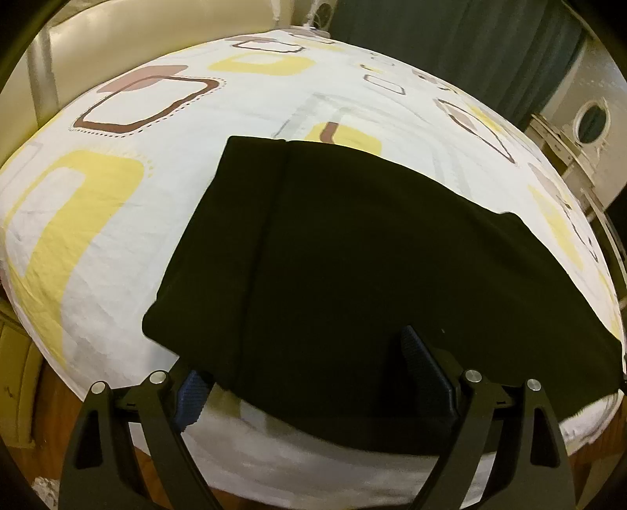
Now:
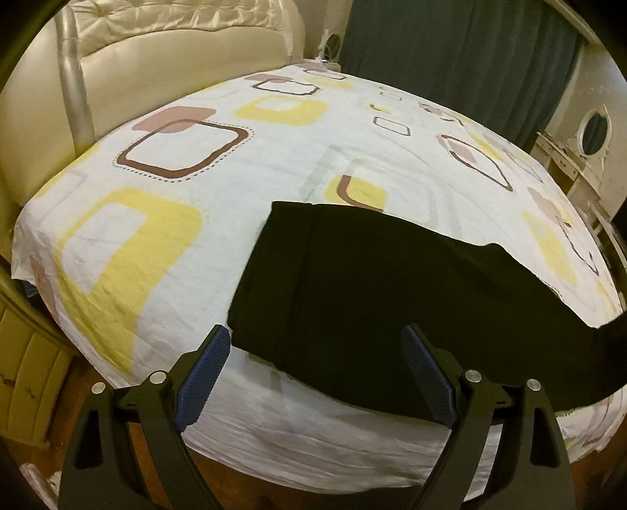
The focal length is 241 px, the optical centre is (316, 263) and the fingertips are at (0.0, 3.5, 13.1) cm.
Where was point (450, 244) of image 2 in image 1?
[468, 206]
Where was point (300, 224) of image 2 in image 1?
[268, 166]
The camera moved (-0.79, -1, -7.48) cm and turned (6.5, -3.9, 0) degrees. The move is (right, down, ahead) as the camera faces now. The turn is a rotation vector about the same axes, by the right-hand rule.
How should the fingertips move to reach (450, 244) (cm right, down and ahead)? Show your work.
In image 1: (468, 206)
Lens distortion: too large to triangulate
Depth ~ 25.4 cm
Right of the camera ~ 16.0 cm
Down from the camera ~ -2.2 cm
From the fingertips = (right, down, depth) - fingertips = (16.0, -2.2, 25.4) - (0.0, 3.5, 13.1) = (16.0, -5.7, 12.3) cm
Between the fingers? no
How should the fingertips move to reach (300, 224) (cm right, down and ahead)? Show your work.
In image 1: (268, 166)
Lens distortion: too large to triangulate
Depth ~ 24.2 cm
Right of the camera = (x - centre x) * depth / focal length = (300 - 316) * 24.2 / 241 = -1.6 cm
Down from the camera = (y - centre y) * depth / focal length = (224 - 263) * 24.2 / 241 = -3.9 cm
From the fingertips = (right, down, depth) - fingertips = (-1.6, -3.9, 24.2) - (0.0, 3.5, 13.1) = (-1.6, -7.4, 11.1) cm
Between the fingers? no
